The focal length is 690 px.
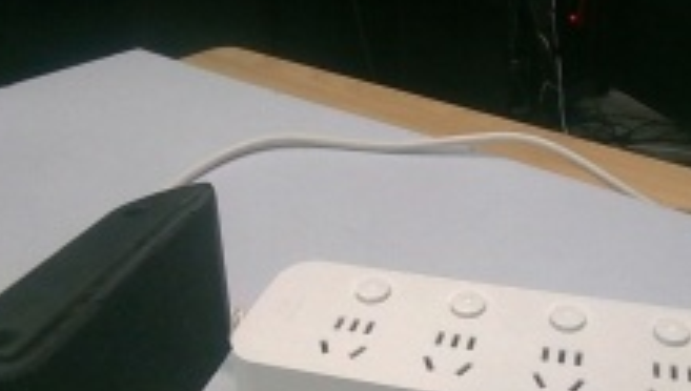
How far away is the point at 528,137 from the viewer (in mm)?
458

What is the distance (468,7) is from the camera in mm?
1675

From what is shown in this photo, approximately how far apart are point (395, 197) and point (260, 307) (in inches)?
6.18

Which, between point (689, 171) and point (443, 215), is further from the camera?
point (689, 171)

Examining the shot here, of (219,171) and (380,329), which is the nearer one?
(380,329)

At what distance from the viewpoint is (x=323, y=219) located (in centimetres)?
41.4

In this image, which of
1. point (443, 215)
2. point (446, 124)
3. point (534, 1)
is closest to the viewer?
point (443, 215)

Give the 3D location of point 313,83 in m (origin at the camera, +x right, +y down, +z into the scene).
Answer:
(-0.027, -0.108, 0.671)

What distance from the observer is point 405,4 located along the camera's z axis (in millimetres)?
1671

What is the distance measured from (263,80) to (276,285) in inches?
15.80

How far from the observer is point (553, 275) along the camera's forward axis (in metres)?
0.347

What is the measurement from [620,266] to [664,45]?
177.4 cm

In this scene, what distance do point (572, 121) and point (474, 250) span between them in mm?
1810

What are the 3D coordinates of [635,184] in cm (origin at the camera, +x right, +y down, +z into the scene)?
(20.4, -0.7, 45.7)

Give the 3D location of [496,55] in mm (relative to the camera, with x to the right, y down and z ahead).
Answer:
(392, -363, 1724)

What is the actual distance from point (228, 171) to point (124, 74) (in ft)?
0.797

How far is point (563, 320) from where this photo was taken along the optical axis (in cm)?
27.0

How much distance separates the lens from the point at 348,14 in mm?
1668

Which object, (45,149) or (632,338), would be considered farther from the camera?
(45,149)

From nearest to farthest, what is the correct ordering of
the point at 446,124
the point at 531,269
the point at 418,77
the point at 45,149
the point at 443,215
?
the point at 531,269 → the point at 443,215 → the point at 45,149 → the point at 446,124 → the point at 418,77

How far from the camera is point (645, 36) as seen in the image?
6.328 feet

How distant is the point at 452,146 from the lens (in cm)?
47.4

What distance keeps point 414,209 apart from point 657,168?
0.651 feet
